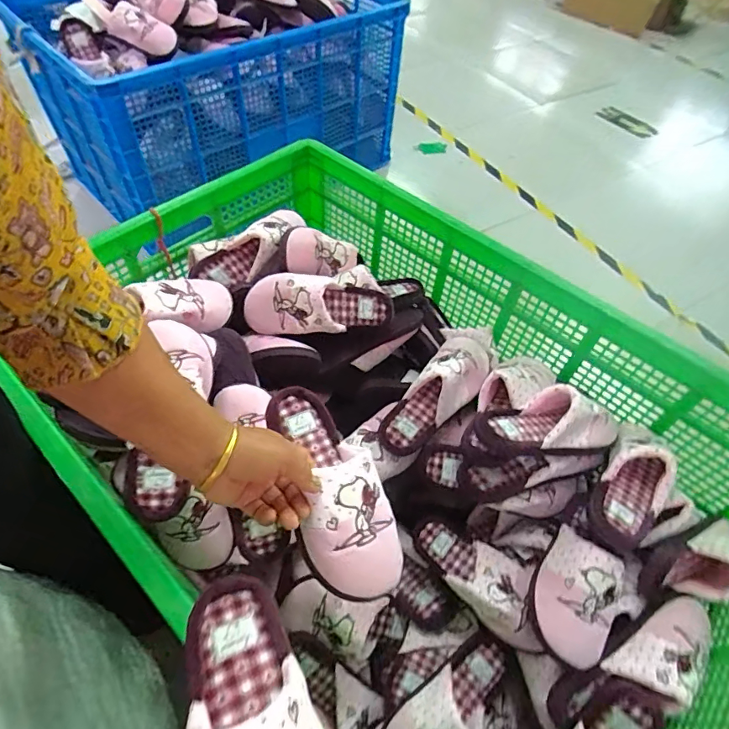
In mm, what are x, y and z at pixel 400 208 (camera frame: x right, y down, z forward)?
(64, -278, 837)

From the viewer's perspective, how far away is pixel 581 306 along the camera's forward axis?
716mm

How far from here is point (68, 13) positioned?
107.9 centimetres

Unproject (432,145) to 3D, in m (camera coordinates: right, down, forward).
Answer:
(0.279, -0.890, 1.906)

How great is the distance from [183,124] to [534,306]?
97.0 centimetres

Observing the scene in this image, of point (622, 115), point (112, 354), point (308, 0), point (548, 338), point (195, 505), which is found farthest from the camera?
point (622, 115)

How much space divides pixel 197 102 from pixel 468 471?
1.094 m

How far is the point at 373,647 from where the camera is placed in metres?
0.741

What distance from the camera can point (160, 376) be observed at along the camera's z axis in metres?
0.373

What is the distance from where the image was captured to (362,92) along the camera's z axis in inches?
58.99

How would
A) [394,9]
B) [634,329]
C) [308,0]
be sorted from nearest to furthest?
1. [634,329]
2. [308,0]
3. [394,9]

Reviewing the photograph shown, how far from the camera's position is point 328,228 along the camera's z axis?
1.002 m

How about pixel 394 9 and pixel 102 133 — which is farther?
pixel 394 9

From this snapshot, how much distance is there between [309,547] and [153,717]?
329 millimetres

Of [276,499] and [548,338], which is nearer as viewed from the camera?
[276,499]

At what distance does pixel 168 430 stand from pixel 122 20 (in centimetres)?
115.7

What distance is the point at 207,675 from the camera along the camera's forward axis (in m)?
0.346

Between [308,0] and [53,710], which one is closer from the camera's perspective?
[53,710]

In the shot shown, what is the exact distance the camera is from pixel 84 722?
470mm

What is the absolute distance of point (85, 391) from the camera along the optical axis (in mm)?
347

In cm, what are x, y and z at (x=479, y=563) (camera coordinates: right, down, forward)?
(17.2, 29.9, 70.2)

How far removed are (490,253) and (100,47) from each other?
3.413 ft

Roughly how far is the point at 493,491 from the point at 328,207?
64.3 cm
